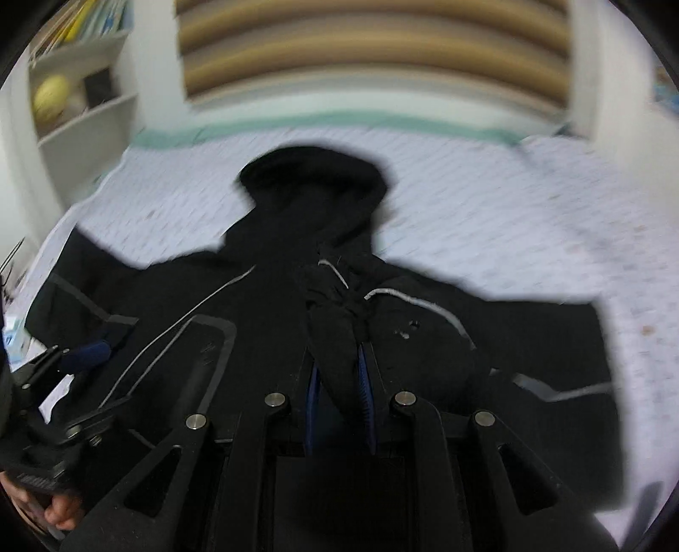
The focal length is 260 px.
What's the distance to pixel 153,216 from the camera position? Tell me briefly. It's about 46.5 centimetres away.
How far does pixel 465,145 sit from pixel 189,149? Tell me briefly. About 87.1 centimetres.
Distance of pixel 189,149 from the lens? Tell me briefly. 70.6 centimetres, roughly.
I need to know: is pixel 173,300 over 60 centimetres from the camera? no
